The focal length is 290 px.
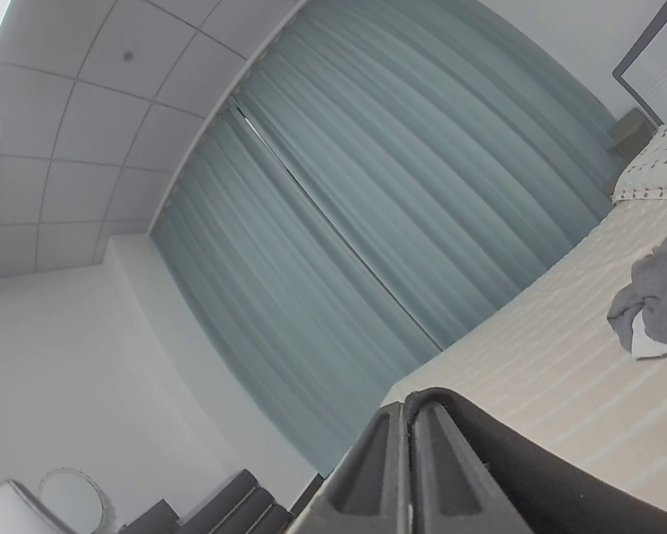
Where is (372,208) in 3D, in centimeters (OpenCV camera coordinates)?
(23.2, -35.5, 171.1)

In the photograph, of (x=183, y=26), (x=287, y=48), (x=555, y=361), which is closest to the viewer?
(x=555, y=361)

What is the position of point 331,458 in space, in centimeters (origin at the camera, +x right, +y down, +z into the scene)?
(-8.2, 157.5, 216.1)

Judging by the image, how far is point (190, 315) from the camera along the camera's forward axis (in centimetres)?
263.2

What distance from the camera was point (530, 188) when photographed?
1.267 metres

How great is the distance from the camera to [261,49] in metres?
1.955

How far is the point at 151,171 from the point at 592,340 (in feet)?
9.950

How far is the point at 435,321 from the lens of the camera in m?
1.614

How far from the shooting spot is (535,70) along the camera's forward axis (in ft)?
3.769

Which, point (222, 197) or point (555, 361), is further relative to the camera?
point (222, 197)

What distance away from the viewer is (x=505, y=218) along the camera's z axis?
4.436ft

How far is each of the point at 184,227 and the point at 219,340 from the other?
1061mm

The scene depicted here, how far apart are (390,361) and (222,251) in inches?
61.91

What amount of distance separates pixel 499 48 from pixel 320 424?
2891 millimetres

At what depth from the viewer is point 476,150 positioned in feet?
4.525

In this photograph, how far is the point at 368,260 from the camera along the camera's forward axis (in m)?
1.769

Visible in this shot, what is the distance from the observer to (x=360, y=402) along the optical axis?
1940 millimetres

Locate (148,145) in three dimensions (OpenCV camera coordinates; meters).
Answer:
(-1.547, -0.941, 2.109)

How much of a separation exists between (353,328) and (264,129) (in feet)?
5.143

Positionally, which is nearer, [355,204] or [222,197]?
[355,204]

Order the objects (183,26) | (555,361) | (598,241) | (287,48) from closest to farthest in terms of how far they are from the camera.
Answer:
1. (555,361)
2. (598,241)
3. (183,26)
4. (287,48)

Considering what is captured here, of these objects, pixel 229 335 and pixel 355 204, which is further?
pixel 229 335

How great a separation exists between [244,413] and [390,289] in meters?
1.679
